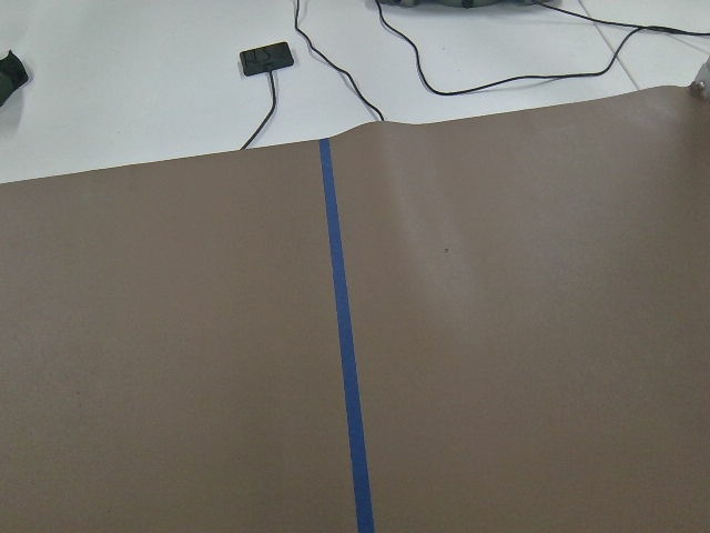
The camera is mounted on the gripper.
**80 centimeters: is the point at <695, 197> farther than that from the camera? Return JSON.**
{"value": false}

**The point at <38, 32> and the point at <467, 262>: which is further from the camera? Return JSON.**
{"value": "point at <38, 32>"}

**is the point at <252, 40> more distant from the lens than the point at <604, 270>
Return JSON.**
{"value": true}

**Kindly provide the distance between the point at <38, 32> and the point at <649, 499>. I need it in centimetres. Return JSON.**
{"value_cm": 104.7}

